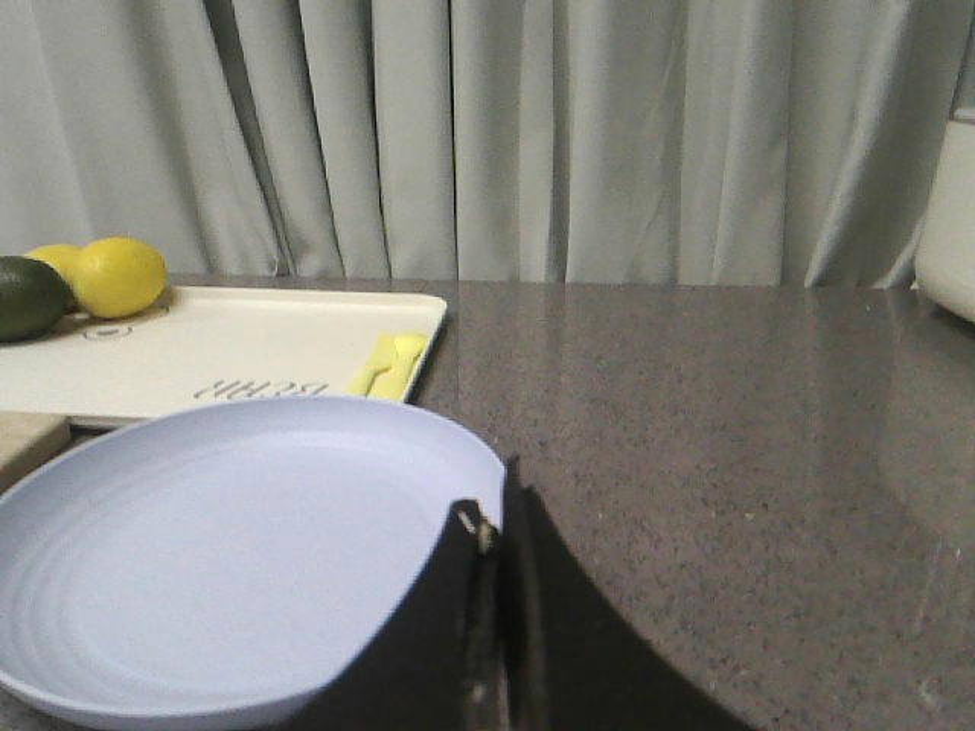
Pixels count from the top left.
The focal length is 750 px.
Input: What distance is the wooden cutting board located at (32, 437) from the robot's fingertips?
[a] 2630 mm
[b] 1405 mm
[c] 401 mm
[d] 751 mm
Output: [c]
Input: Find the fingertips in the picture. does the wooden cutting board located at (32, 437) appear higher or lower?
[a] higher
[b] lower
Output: [a]
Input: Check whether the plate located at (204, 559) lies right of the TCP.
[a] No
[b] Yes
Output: [a]
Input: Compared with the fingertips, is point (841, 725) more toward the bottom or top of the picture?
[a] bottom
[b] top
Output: [a]
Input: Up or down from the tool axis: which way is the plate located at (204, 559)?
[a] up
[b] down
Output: [b]
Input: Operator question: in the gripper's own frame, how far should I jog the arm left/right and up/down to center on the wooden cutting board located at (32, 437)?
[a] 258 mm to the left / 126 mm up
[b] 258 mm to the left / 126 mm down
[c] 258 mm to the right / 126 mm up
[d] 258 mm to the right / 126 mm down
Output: [b]
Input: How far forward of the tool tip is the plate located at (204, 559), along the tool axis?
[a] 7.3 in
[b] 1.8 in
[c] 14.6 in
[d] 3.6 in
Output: [a]
